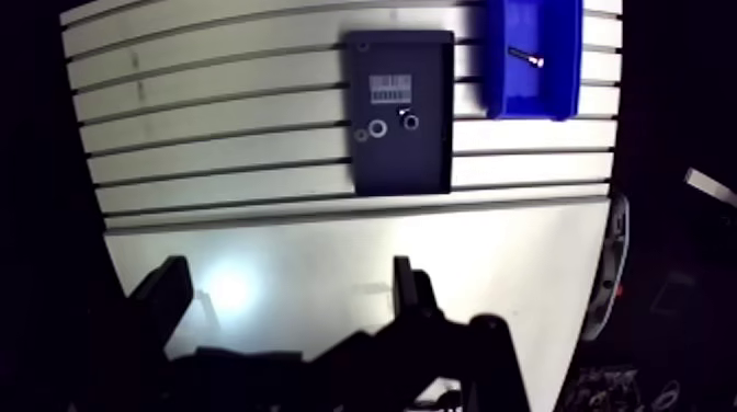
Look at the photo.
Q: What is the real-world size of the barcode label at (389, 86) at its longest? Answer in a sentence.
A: It measures roughly 2.0 in.
